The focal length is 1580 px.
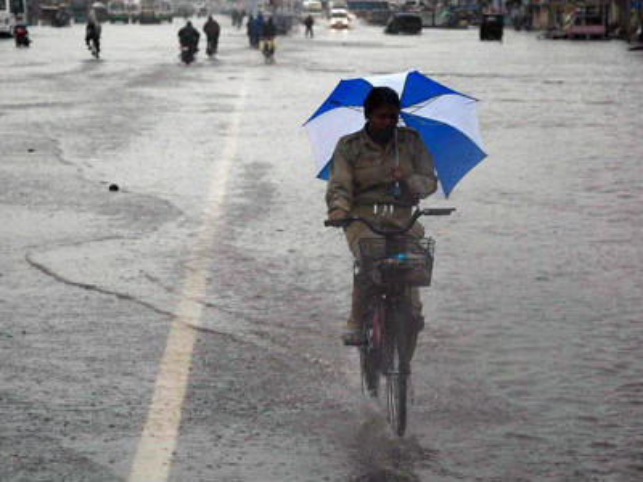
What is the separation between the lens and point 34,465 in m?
5.97

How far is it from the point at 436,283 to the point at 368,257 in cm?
377

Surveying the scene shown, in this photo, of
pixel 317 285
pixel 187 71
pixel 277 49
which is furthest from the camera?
pixel 277 49

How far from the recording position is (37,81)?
37147 millimetres

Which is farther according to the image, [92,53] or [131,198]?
[92,53]

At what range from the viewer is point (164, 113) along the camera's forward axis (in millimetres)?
25955

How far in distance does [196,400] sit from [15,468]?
4.10 feet

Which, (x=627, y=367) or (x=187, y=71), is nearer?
(x=627, y=367)

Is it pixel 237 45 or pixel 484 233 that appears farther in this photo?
pixel 237 45

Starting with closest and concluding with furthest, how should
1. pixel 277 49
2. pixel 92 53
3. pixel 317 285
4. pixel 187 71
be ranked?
pixel 317 285 → pixel 187 71 → pixel 92 53 → pixel 277 49

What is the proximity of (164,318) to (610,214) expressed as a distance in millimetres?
5492

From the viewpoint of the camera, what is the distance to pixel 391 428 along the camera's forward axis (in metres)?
6.49

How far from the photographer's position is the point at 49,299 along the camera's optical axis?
949 cm

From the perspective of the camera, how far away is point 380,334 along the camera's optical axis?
256 inches

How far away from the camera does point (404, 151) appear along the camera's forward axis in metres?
6.65

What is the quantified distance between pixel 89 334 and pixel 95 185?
7132mm

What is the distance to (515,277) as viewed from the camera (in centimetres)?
1029

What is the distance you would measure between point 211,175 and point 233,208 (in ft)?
8.63

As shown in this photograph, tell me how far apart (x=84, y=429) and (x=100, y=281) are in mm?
3608

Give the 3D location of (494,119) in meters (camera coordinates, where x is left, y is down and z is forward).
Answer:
(-2.68, -1.88, 24.42)

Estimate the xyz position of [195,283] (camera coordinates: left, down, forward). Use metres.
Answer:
(0.80, 0.27, 9.99)

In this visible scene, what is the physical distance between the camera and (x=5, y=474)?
5.85 m

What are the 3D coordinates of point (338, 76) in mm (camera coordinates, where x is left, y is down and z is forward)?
(-418, -4082, 39123)
